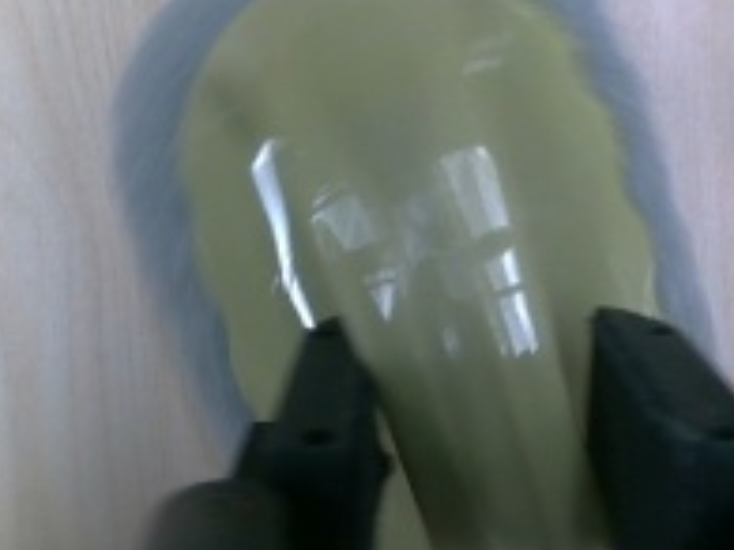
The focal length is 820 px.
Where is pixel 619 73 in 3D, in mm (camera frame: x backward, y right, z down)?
(-141, 44, -34)

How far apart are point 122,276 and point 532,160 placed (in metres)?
0.084

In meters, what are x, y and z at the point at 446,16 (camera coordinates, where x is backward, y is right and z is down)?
(-0.095, 0.009, -0.029)

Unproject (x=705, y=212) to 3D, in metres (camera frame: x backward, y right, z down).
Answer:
(-0.143, 0.060, -0.011)

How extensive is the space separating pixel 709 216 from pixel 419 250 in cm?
7.5

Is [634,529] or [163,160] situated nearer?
[634,529]

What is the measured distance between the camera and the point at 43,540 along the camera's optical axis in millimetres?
155

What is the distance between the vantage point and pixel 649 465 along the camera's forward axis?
7.8 cm

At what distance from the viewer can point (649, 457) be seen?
0.255ft

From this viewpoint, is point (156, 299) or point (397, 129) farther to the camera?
point (156, 299)

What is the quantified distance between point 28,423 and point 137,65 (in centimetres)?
6.7

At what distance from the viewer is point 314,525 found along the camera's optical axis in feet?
0.245

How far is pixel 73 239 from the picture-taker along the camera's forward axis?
0.147 metres

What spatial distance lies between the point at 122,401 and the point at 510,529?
0.086 metres

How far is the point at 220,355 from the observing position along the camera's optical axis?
149 mm

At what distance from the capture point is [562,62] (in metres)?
0.095

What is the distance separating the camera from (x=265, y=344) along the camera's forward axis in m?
0.109

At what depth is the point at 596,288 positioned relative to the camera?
0.096 metres

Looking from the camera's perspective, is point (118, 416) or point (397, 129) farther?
point (118, 416)

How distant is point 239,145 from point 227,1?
0.042 metres

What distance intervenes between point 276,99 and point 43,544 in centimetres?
10.4
